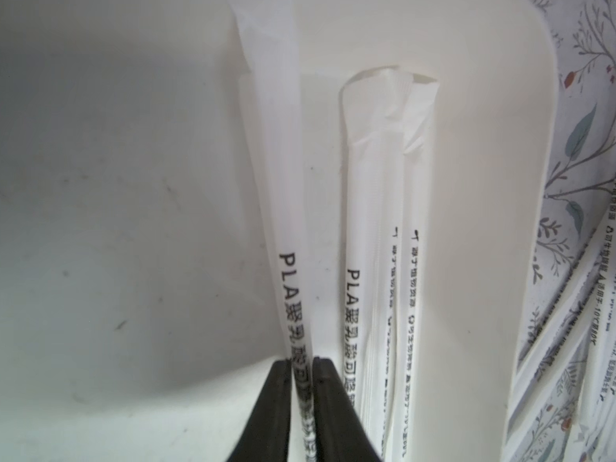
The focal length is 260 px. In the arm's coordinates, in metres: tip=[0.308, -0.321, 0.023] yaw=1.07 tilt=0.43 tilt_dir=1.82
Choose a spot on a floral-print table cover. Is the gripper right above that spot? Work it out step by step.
Floral-print table cover: at (595, 21)
Going straight down, the gripper lands at: (310, 373)
Gap right in the picture ≈ 0.139 m
Gap up in the picture ≈ 0.130 m
Picture right, in the arm's axes = (cos(yaw), sin(yaw)) = (cos(1.07), sin(1.07)) = (0.480, 0.877)
Picture up, in the arm's axes = (-sin(yaw), cos(yaw)) = (-0.877, 0.480)
Move = gap right × picture right + gap up × picture up = 0.139 × (0.480, 0.877) + 0.130 × (-0.877, 0.480) = (-0.047, 0.184) m
New position = tip + move = (0.308, -0.321) + (-0.047, 0.184) = (0.261, -0.137) m
Distance to move = √((-0.047)² + 0.184²) = 0.190 m
Lined up (within 0.02 m)? 0.190 ≥ 0.02, so no
